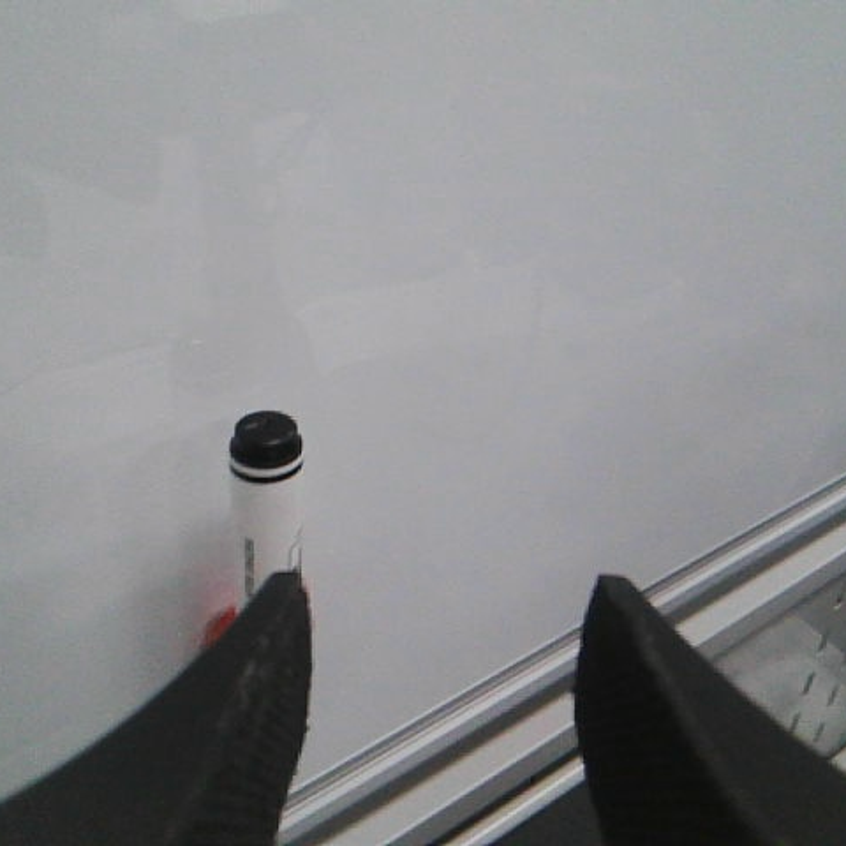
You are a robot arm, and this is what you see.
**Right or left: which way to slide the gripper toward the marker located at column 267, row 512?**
left

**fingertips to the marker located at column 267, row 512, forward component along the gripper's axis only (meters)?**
0.066 m

